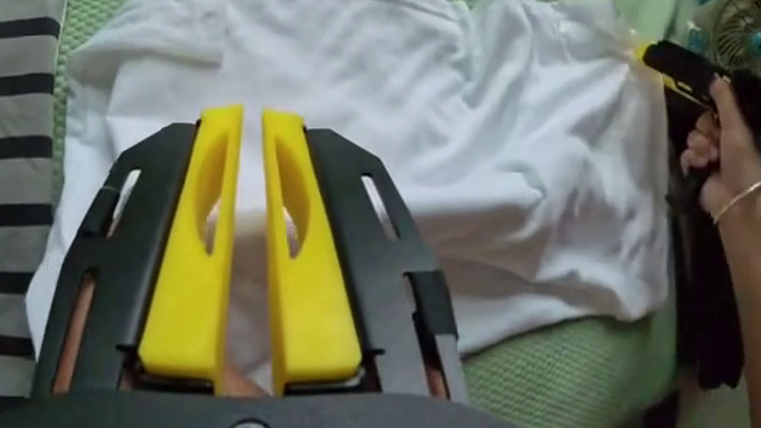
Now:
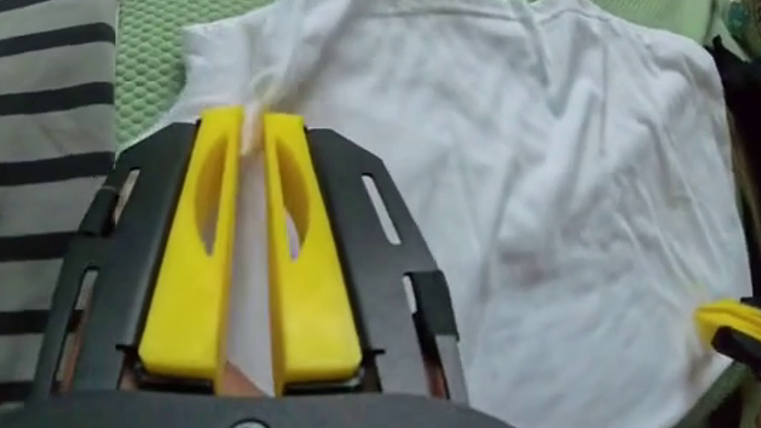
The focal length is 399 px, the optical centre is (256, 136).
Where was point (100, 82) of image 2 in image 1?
[42, 72]
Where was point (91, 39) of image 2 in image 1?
[37, 32]
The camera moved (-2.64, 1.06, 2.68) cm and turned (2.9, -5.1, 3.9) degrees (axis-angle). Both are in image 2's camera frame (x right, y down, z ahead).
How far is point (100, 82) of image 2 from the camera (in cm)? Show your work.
Same point in image 1: (42, 72)
Lens distortion: too large to triangulate
Depth by eye ≈ 20.4 cm
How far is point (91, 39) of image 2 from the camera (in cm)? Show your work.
Same point in image 1: (37, 32)
Lens distortion: too large to triangulate
Depth by eye ≈ 21.2 cm
